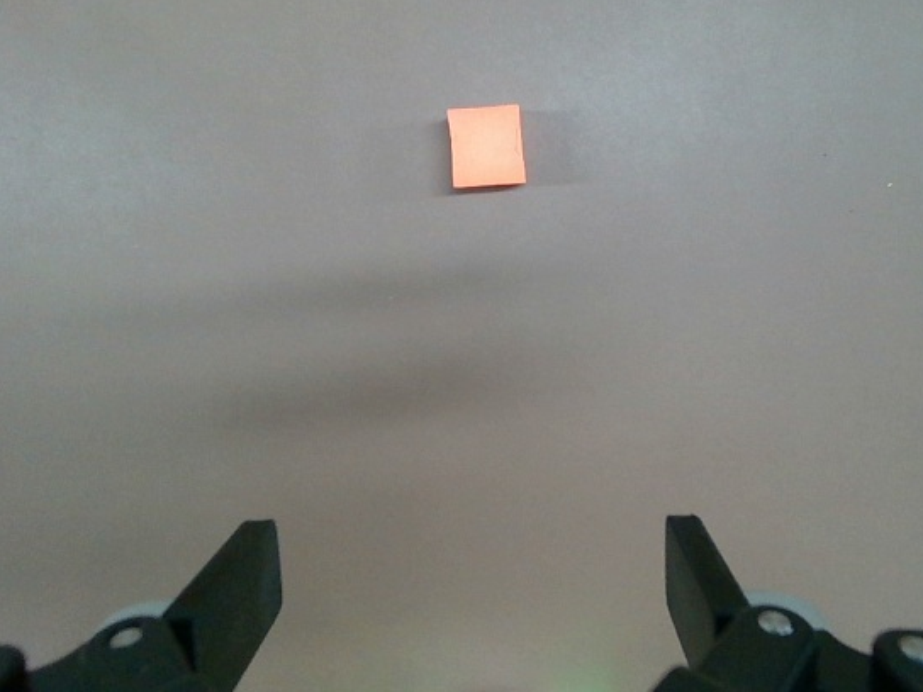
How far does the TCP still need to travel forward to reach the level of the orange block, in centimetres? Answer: 39.9 cm.
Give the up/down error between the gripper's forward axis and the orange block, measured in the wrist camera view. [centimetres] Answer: Up 13.5 cm.
